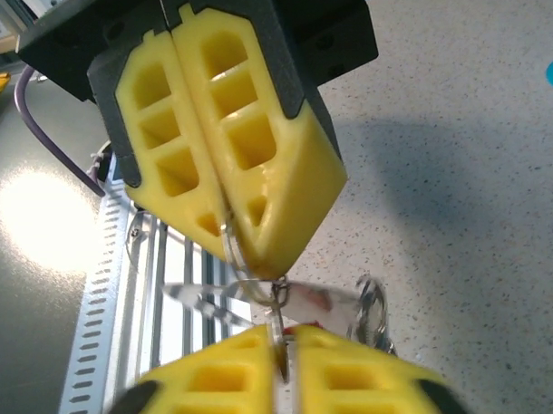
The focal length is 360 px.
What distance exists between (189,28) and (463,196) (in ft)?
1.068

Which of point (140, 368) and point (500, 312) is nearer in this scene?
point (500, 312)

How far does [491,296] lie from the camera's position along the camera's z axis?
11.15 inches

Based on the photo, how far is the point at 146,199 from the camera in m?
0.088

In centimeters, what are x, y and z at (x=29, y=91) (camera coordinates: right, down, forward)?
(-43.5, -20.4, 62.6)

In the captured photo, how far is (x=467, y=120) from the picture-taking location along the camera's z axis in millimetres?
392

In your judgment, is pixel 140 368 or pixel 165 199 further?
pixel 140 368

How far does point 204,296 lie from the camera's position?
33.2cm

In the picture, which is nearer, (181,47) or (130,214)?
(181,47)

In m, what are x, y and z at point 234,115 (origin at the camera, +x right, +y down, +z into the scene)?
(-0.010, -0.021, 0.082)

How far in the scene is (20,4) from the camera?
57.1 cm

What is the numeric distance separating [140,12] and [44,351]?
358 mm

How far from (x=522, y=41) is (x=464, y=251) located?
323 mm

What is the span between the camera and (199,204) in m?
0.084

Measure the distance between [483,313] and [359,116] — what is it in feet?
0.835

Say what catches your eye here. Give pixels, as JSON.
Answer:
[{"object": "keyring", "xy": [277, 307]}]

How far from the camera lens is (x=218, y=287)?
13.25 inches

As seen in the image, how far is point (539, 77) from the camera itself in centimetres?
40.7
